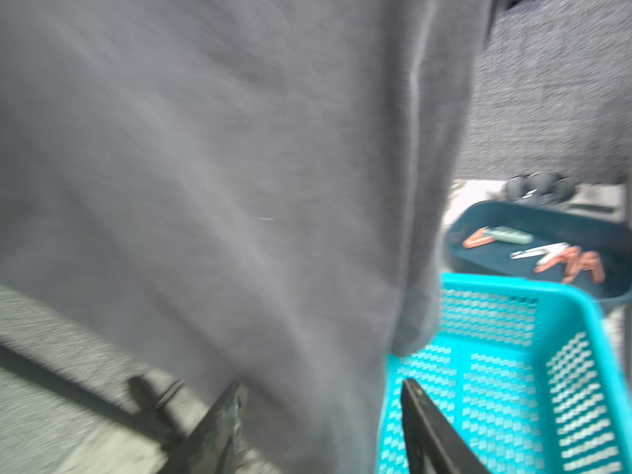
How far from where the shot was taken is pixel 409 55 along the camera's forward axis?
9.8cm

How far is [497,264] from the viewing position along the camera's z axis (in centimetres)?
47.4

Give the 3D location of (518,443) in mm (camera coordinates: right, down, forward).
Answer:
(227, 217, 291)

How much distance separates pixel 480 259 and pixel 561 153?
0.373 m

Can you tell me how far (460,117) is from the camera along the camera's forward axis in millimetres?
114

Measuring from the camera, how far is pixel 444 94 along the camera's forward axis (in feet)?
0.369

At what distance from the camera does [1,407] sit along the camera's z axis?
0.457m

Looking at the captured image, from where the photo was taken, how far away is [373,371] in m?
0.130

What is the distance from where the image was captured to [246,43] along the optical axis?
0.088m

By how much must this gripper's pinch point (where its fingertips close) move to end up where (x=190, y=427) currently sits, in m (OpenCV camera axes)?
(-0.209, 0.244, 0.338)

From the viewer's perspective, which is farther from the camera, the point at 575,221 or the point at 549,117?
the point at 549,117

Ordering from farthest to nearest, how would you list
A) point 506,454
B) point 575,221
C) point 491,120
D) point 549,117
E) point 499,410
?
point 491,120, point 549,117, point 575,221, point 499,410, point 506,454

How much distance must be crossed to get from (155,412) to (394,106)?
55.2 centimetres

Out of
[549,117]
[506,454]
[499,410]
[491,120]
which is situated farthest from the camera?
[491,120]

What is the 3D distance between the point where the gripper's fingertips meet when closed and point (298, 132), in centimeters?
9.1

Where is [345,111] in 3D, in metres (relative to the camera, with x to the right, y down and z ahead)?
(0.012, -0.047, 0.106)

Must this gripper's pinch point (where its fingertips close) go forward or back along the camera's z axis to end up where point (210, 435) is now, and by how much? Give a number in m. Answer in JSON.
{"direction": "back", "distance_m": 0.027}

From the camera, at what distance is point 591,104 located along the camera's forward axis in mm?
553

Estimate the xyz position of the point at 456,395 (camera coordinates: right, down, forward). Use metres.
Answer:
(0.185, 0.195, 0.344)

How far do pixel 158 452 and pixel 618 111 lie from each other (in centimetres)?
103.7

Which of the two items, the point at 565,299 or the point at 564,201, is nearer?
the point at 565,299

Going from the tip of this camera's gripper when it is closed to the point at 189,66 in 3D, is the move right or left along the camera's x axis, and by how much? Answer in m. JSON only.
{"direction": "left", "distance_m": 0.039}

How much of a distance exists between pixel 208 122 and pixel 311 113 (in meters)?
0.038

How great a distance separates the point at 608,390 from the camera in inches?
9.09

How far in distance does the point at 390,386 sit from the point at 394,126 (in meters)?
0.366

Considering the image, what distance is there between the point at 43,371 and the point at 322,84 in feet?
1.267

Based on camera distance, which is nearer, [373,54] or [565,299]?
[373,54]
